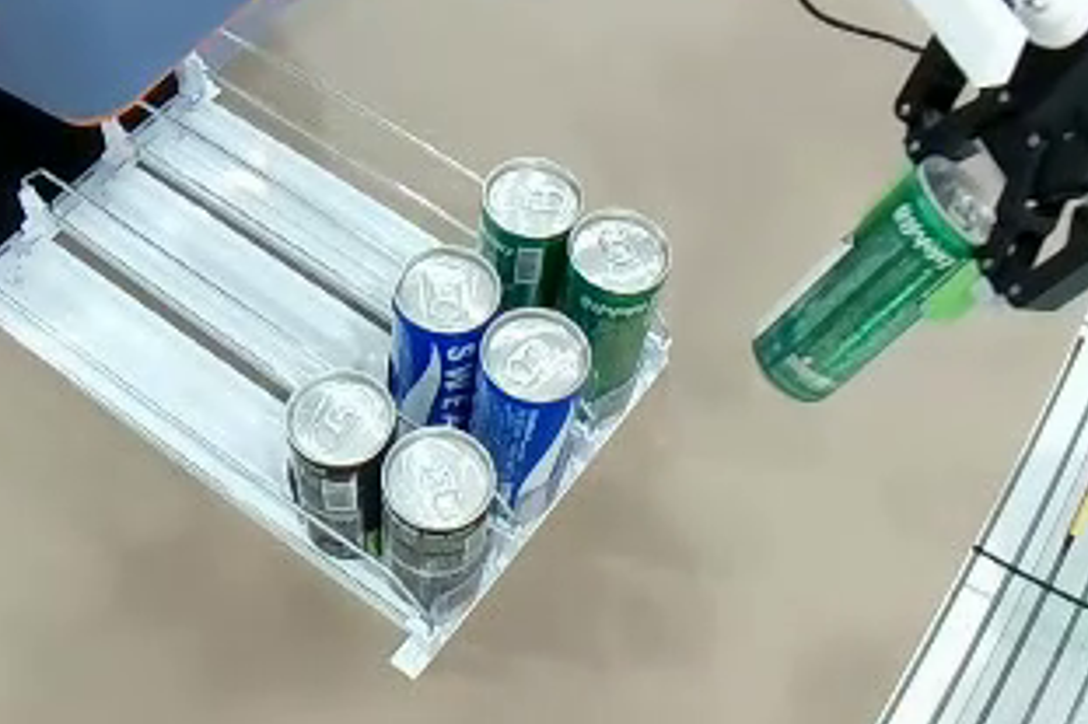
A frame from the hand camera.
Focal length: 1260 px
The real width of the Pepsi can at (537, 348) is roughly 4.9 cm.
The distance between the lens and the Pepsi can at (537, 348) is 58.6 cm.
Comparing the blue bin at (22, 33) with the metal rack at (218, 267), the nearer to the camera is the blue bin.
